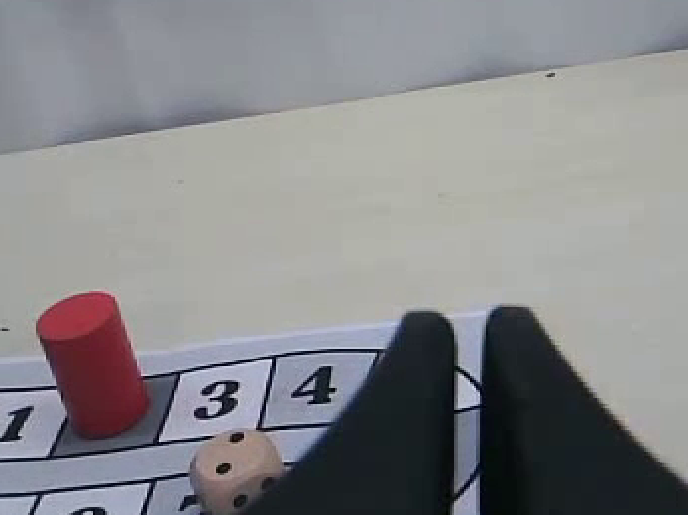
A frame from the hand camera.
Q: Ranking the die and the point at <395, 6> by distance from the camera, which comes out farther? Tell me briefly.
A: The point at <395, 6> is farther.
